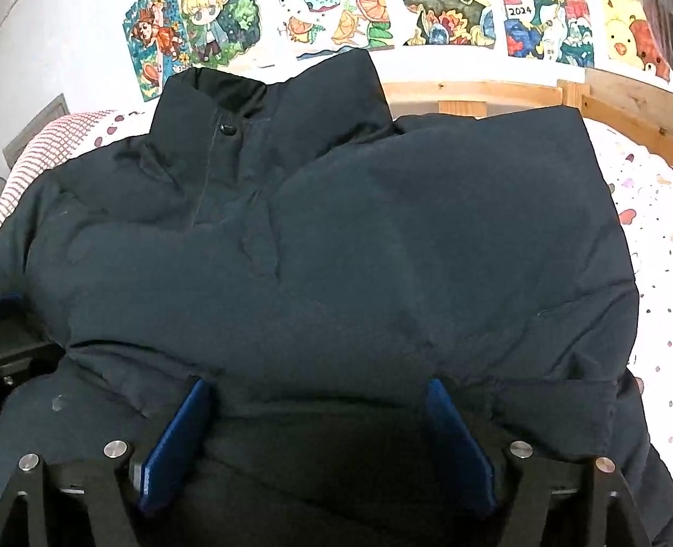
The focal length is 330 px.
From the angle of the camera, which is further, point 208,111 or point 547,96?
point 547,96

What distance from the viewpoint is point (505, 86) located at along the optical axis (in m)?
0.614

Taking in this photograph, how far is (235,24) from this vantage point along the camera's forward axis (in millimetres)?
690

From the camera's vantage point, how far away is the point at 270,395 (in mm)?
124

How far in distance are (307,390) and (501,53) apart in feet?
2.835

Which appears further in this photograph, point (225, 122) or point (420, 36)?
point (420, 36)

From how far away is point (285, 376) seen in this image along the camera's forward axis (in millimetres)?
127

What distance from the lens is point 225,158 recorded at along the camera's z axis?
28.0 centimetres

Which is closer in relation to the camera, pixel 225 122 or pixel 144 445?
pixel 144 445

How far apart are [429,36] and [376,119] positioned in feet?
1.990

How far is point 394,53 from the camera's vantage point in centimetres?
68.3

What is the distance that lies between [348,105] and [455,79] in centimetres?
60.8

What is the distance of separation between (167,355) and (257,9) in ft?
2.981

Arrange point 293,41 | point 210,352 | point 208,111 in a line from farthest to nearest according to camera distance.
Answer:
point 293,41 > point 208,111 > point 210,352

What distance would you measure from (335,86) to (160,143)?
0.562 feet

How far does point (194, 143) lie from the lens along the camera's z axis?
0.277m

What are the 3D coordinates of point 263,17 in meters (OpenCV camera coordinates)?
(-0.176, -0.673, 0.670)

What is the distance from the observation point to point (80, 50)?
2.485 feet

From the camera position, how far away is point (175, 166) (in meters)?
0.277

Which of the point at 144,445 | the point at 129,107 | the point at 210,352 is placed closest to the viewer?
the point at 144,445

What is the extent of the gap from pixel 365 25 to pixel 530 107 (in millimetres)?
439

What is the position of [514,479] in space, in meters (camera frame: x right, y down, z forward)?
(0.044, 0.049, 0.061)

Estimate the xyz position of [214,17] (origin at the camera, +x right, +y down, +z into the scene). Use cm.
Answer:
(-31.9, -71.9, 68.0)
